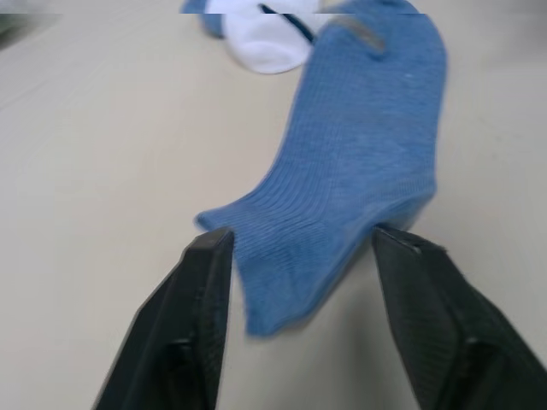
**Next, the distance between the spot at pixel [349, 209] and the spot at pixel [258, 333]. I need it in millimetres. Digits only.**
56

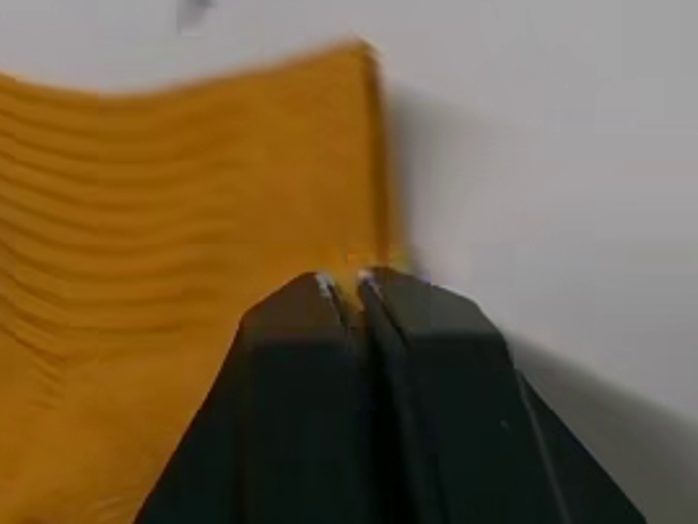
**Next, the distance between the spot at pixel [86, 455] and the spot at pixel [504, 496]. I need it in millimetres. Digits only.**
64

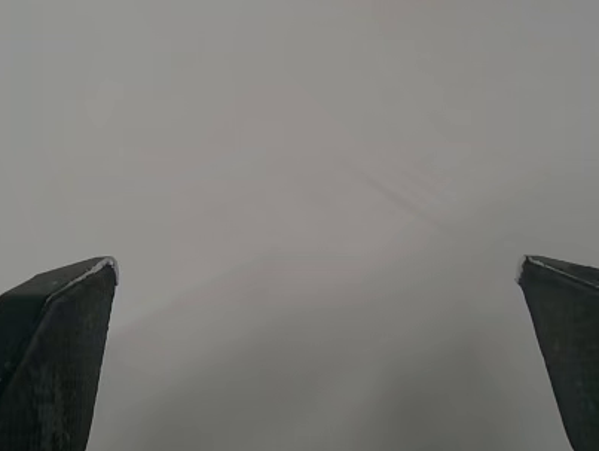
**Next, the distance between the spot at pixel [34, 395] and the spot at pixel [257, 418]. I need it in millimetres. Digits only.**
65

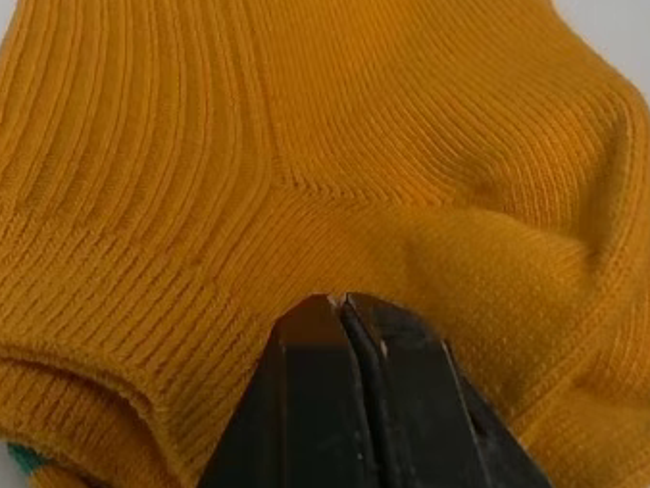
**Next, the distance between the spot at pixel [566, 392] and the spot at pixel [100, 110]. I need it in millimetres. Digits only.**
73

